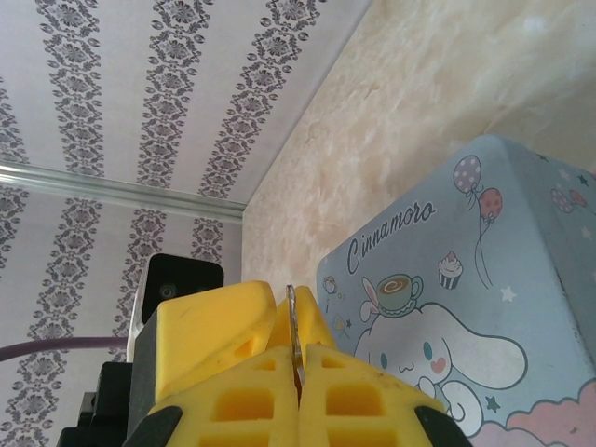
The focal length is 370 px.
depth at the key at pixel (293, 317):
11.1 cm
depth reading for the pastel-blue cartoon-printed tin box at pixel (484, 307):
14.5 cm
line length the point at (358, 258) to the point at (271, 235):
41.6 cm
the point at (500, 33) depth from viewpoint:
25.0 cm
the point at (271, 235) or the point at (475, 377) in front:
The point at (475, 377)
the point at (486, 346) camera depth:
14.2 cm
